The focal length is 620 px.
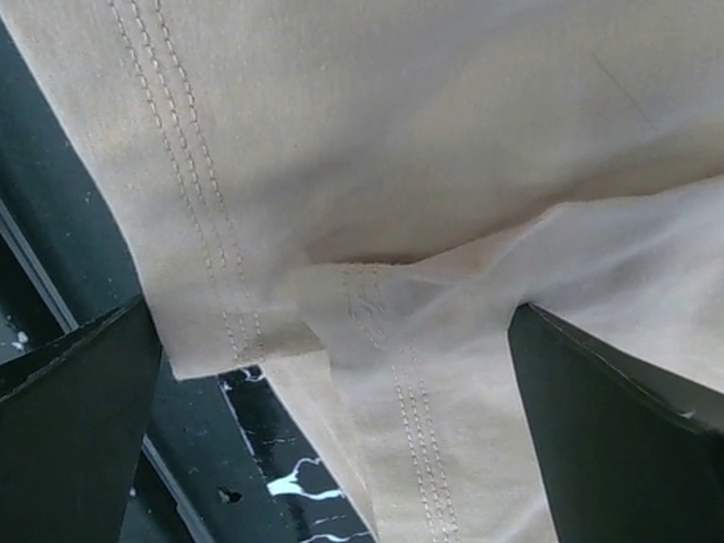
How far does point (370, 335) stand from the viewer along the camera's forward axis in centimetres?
14.5

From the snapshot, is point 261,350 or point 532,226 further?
point 261,350

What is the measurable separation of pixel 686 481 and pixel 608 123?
0.069 meters

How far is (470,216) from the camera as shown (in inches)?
5.18

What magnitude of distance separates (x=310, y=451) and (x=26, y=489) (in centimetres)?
11.3

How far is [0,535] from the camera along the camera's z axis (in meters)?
0.081

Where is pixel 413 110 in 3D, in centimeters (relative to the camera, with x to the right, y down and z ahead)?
(1.0, -3.1, 11.7)

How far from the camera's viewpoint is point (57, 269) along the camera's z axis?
5.96 inches

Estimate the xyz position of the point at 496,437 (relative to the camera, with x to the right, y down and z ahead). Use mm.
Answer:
(36, 44, 171)

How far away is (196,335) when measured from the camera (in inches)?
5.60

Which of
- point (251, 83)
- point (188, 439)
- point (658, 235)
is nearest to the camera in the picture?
point (251, 83)

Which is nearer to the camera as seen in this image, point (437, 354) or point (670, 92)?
point (670, 92)

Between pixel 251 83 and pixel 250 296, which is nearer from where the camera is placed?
pixel 251 83

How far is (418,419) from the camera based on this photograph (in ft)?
0.544

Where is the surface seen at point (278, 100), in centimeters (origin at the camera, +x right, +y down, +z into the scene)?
(-1.5, -3.1, 11.0)

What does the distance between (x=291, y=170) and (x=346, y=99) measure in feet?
0.060

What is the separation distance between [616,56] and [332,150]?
0.055 m

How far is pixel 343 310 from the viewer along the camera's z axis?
0.139 metres

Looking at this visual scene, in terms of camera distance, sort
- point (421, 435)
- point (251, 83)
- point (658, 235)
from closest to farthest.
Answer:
point (251, 83) → point (658, 235) → point (421, 435)

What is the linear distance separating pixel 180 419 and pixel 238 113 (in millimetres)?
116

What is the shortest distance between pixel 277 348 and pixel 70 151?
0.064m

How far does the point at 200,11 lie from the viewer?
98 mm

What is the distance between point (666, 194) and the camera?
0.419ft
